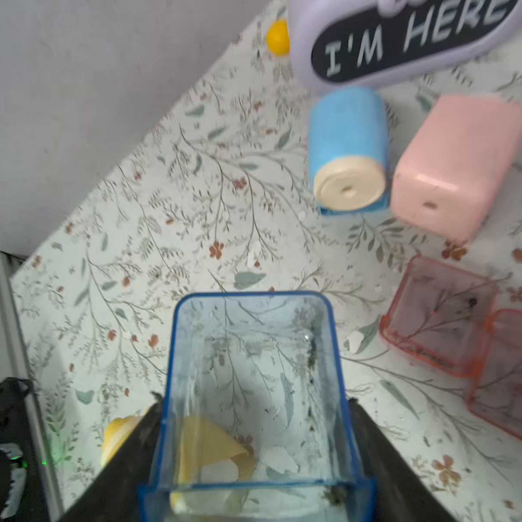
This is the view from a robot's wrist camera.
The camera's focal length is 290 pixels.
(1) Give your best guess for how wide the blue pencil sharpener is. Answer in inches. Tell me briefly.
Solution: I'd say 2.1 inches.
